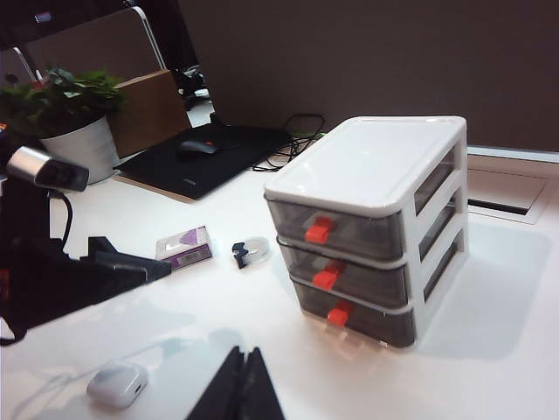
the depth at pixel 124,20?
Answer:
112.3 cm.
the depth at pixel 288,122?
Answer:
87.3 cm.
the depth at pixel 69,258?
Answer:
28.4 cm.
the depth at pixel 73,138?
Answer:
89.6 cm.
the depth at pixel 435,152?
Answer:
33.3 cm.
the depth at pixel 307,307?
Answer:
41.8 cm.
